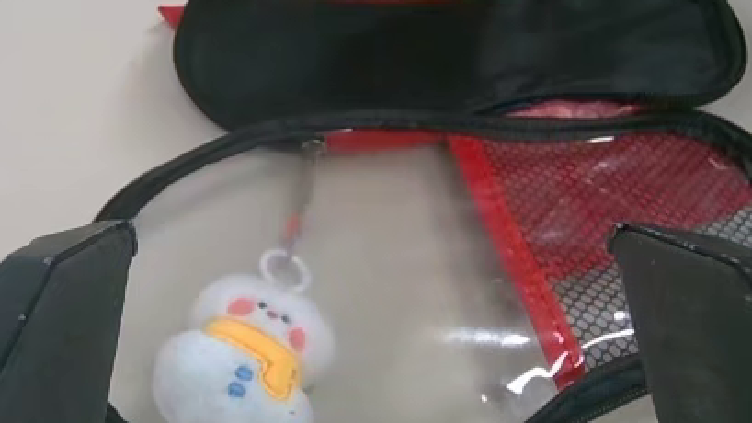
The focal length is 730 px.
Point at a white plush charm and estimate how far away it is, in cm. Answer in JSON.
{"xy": [232, 377], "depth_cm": 20.5}
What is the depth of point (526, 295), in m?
0.241
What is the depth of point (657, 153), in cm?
27.9
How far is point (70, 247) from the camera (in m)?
0.083
